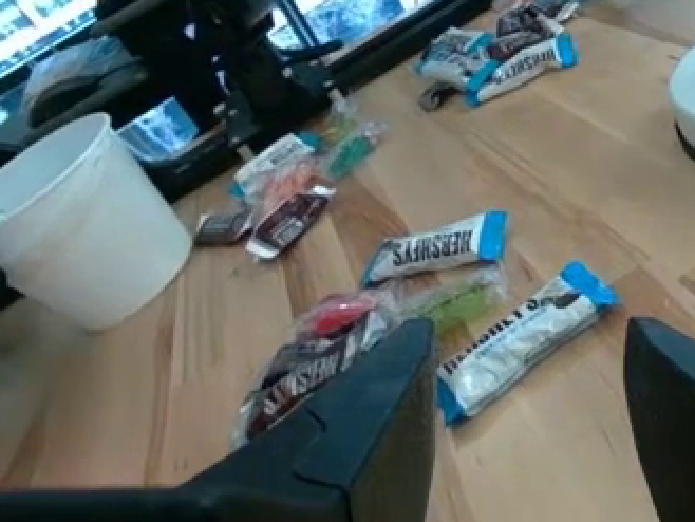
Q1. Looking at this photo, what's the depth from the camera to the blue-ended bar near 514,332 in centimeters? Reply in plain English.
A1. In camera coordinates, the blue-ended bar near 514,332 has a depth of 29.2cm.

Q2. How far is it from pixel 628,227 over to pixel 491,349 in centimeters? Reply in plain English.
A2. A string stretched from pixel 628,227 to pixel 491,349 would measure 10.1cm.

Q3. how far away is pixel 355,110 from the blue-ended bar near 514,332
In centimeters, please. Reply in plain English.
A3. The 3D distance between the blue-ended bar near 514,332 and pixel 355,110 comes to 42.9cm.

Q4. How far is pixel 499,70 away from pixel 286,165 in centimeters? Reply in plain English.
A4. Straight-line distance, pixel 499,70 to pixel 286,165: 20.1cm.

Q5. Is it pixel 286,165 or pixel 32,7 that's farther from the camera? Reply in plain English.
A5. Between pixel 32,7 and pixel 286,165, the one that lies farther from the camera is pixel 32,7.

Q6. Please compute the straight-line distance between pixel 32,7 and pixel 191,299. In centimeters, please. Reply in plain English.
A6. Pixel 32,7 and pixel 191,299 sit about 350.8cm from each other.

